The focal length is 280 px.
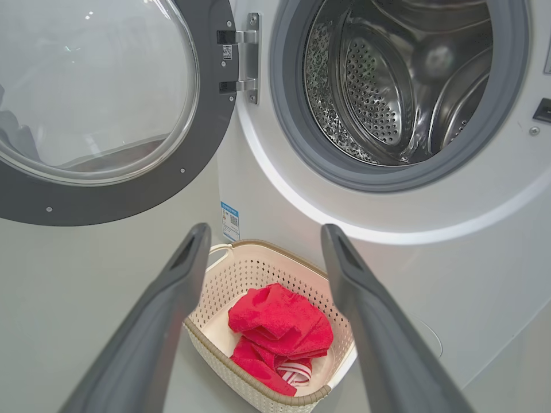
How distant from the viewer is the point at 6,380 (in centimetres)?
41.1

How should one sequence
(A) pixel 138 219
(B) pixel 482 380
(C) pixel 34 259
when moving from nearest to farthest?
(B) pixel 482 380 < (C) pixel 34 259 < (A) pixel 138 219

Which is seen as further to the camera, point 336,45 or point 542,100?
point 336,45

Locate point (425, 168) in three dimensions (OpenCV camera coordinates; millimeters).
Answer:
(184, -46, 360)

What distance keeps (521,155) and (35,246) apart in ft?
3.15

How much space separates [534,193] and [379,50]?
50.3 cm

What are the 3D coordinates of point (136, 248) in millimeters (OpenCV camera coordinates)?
(-360, 108, 702)

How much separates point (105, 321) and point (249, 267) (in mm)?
301

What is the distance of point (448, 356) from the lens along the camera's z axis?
0.44m

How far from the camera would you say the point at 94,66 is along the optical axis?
300mm

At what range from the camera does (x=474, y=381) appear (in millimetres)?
504

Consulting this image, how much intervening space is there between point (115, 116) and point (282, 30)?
0.26m

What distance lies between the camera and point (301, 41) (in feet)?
1.46

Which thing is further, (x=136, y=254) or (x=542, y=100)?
(x=136, y=254)

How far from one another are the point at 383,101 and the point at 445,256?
1.513 feet

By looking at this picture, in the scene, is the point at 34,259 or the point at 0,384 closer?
the point at 0,384

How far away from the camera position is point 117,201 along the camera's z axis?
405 millimetres

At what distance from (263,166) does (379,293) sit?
1.515 feet

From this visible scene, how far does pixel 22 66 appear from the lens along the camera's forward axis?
0.26 meters

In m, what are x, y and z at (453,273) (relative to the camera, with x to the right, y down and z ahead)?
(0.229, 0.087, 0.379)

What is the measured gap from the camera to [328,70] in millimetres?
704

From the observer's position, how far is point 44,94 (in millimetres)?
285

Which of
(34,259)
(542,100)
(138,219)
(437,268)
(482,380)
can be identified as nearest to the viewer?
(542,100)
